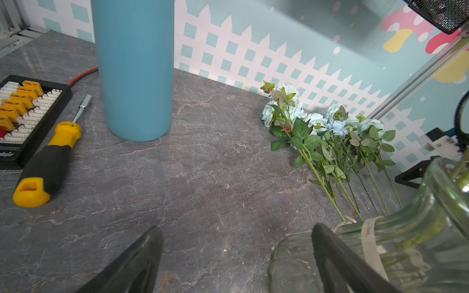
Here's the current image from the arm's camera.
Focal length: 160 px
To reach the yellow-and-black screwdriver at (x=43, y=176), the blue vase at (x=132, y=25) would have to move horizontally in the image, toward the left.
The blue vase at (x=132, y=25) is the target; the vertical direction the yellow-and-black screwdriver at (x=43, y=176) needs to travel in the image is up.
